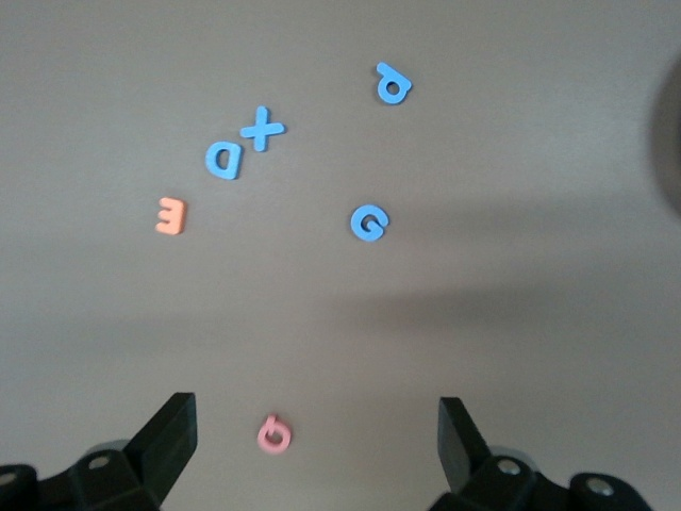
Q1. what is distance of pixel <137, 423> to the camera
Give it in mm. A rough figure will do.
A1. 419 mm

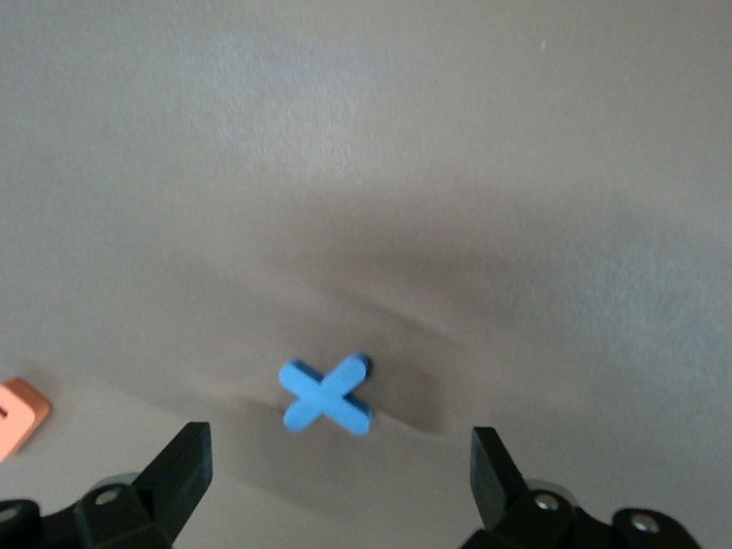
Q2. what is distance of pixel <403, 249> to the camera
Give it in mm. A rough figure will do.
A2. 155 mm

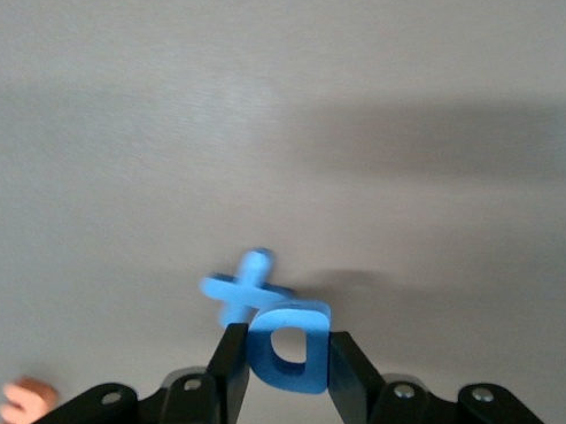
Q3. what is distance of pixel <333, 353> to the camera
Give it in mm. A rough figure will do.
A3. 145 mm

